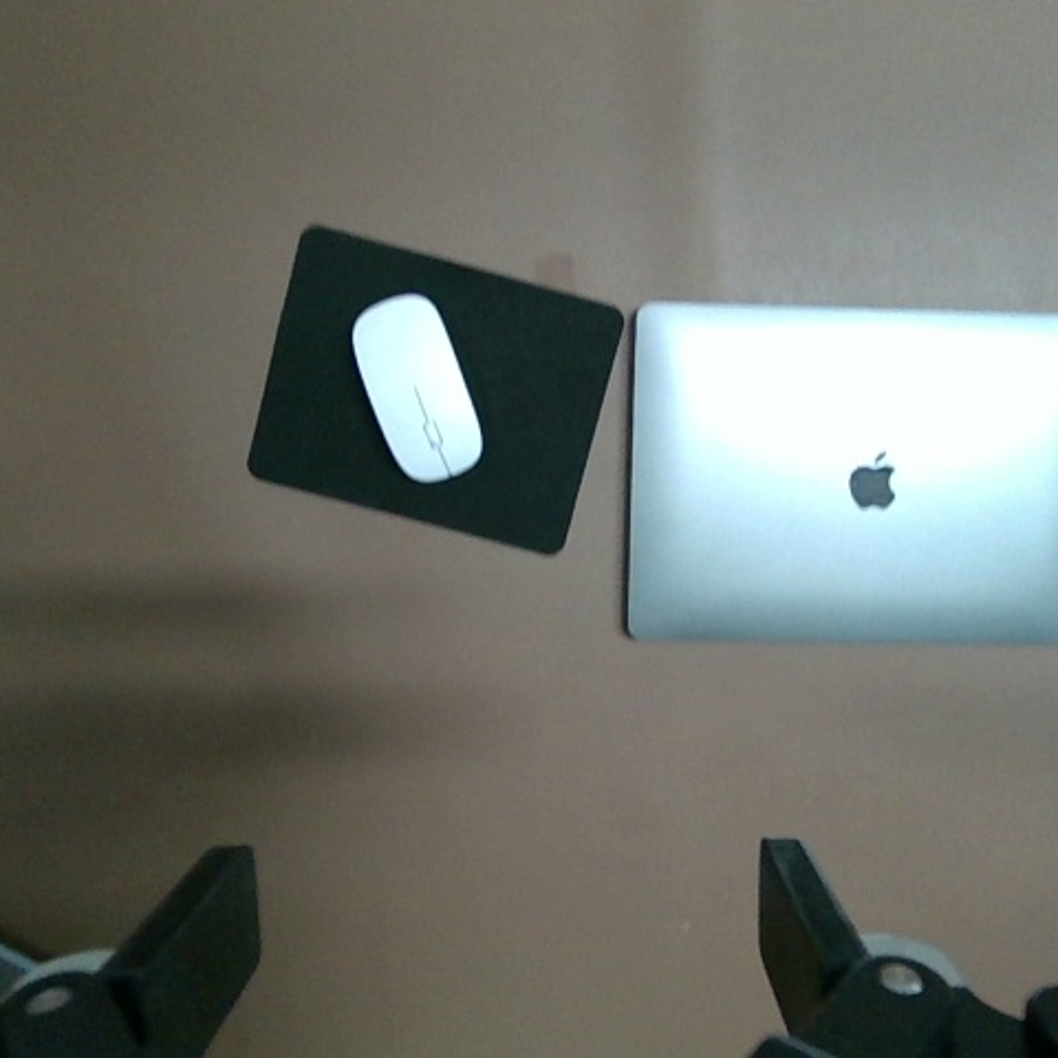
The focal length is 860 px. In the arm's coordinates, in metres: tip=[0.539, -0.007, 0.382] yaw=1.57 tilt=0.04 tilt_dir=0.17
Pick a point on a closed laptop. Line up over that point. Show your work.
Closed laptop: at (871, 477)
Spot straight below the gripper: (547, 561)
Offset right in the picture: about 0.206 m
Offset up in the picture: about 0.050 m
Picture right, in the arm's axes = (cos(yaw), sin(yaw)) = (cos(1.57), sin(1.57)) = (0.001, 1.000)
Picture up, in the arm's axes = (-sin(yaw), cos(yaw)) = (-1.000, 0.001)
Move = offset right * picture right + offset up * picture up = 0.206 * (0.001, 1.000) + 0.050 * (-1.000, 0.001) = (-0.050, 0.206) m
Target = tip + move = (0.539, -0.007) + (-0.050, 0.206) = (0.489, 0.199) m
Length of the move = sqrt((-0.050)^2 + 0.206^2) = 0.212 m
Already lined up (within 0.02 m)? 0.212 >= 0.02, so no
